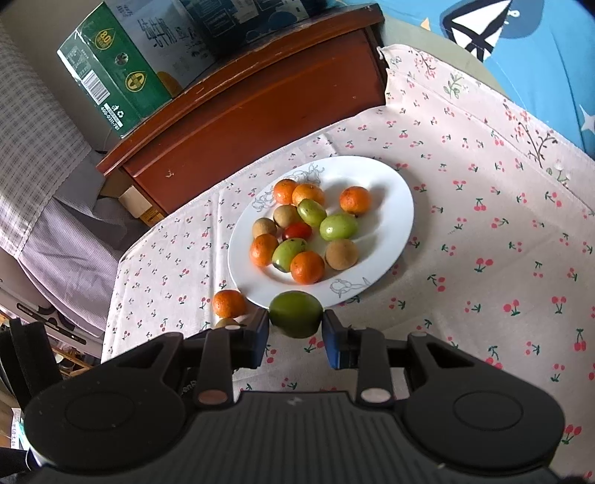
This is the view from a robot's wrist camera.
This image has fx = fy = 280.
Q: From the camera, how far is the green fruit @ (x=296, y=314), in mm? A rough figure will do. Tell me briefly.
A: Approximately 134 millimetres.
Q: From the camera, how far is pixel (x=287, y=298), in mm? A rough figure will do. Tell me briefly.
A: Approximately 139 millimetres.
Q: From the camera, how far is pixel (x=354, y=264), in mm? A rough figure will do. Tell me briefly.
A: Approximately 233 millimetres.
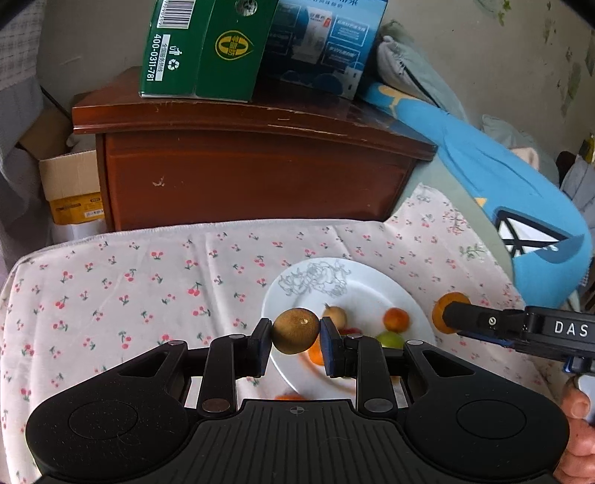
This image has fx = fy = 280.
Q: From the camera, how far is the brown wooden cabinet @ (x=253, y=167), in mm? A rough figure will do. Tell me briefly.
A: Approximately 313 millimetres.
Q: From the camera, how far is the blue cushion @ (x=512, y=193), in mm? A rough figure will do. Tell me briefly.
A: Approximately 281 millimetres.
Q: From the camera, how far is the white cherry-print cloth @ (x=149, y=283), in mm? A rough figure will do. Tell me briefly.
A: Approximately 263 millimetres.
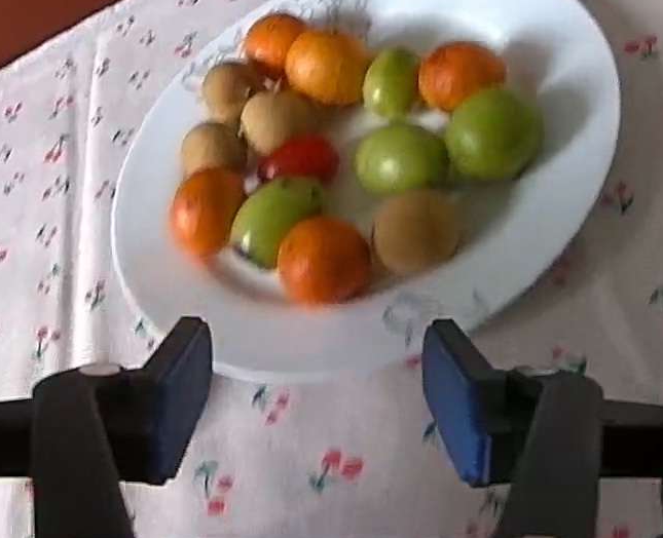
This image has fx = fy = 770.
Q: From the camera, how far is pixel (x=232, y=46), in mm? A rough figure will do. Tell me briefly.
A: Approximately 341 millimetres.
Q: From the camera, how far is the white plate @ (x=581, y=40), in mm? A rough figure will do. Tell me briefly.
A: Approximately 259 millimetres.
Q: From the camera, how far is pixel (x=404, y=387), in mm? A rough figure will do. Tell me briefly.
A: Approximately 231 millimetres.
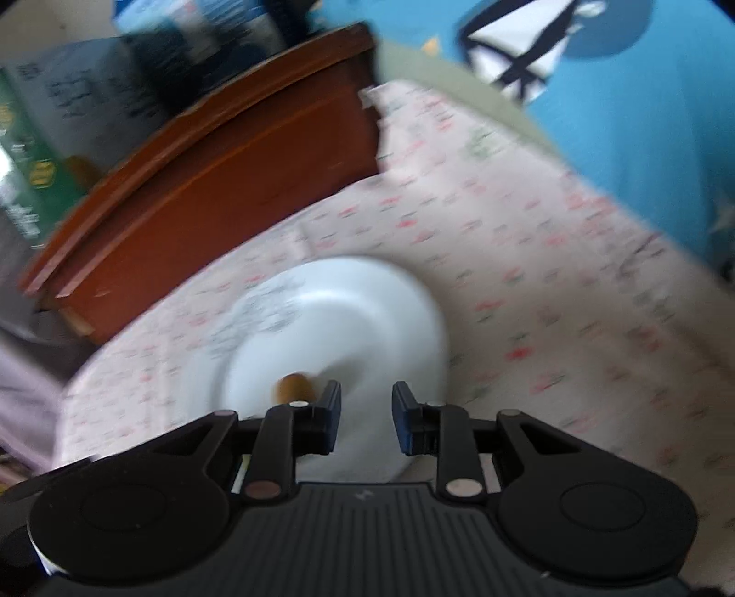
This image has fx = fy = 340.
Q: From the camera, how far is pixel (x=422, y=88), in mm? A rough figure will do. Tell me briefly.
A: Approximately 214 millimetres.
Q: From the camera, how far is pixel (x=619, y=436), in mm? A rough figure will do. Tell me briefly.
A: Approximately 130 millimetres.
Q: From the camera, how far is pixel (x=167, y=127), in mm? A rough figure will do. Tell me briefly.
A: Approximately 234 millimetres.
